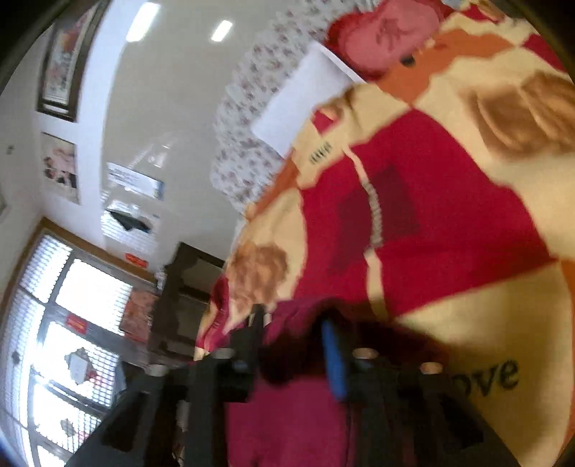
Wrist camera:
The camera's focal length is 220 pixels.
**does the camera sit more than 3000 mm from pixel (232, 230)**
No

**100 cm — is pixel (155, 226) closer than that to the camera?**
No

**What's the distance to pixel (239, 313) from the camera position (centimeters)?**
42.1

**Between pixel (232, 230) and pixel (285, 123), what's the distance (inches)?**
45.7

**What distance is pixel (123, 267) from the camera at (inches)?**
81.4

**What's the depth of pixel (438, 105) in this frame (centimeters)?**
17.6

